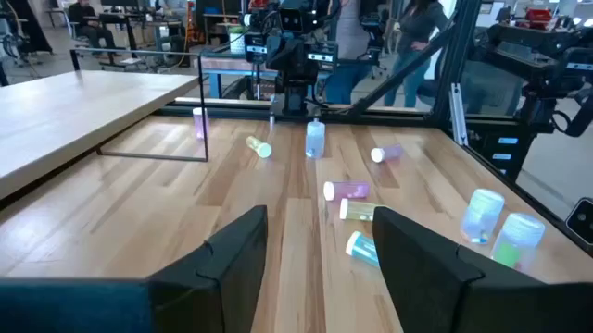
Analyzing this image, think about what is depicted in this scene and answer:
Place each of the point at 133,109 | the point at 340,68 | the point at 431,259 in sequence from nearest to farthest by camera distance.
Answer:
the point at 431,259
the point at 133,109
the point at 340,68

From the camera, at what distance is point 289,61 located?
551 millimetres

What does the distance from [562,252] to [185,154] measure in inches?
22.17

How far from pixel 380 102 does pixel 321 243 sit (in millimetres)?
544

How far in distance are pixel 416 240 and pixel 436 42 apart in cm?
69.0

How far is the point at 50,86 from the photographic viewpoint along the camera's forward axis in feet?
1.212

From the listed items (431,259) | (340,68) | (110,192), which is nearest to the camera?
(431,259)

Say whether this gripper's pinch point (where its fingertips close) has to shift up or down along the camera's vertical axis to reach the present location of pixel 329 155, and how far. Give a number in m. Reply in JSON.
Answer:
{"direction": "up", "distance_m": 0.044}

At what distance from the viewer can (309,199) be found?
0.426 metres

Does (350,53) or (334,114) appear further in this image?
(334,114)

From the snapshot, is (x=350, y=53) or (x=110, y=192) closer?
(x=110, y=192)

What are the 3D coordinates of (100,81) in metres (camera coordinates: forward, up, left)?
(0.402, 0.118, 0.268)

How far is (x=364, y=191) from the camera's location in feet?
1.425

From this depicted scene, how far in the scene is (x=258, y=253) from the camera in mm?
87

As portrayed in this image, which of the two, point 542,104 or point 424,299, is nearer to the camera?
point 424,299

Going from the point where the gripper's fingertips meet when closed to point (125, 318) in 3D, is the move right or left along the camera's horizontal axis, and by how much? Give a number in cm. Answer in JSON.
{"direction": "left", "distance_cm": 3.1}

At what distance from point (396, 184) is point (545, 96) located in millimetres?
516

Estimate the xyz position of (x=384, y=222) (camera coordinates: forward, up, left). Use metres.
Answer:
(0.095, -0.017, -0.027)

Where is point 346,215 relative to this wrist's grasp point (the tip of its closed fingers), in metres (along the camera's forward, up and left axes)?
(0.271, -0.041, -0.050)

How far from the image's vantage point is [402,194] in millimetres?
450

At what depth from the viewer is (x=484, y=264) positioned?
6.5 cm

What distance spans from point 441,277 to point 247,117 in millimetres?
706

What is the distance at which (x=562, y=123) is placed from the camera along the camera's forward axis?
72.6 cm

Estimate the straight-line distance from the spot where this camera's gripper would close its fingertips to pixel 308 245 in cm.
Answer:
23.8

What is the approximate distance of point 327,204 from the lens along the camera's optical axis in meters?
0.415

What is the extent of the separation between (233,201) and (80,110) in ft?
0.667

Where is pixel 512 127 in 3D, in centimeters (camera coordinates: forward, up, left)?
(72.3, 10.2, -52.2)
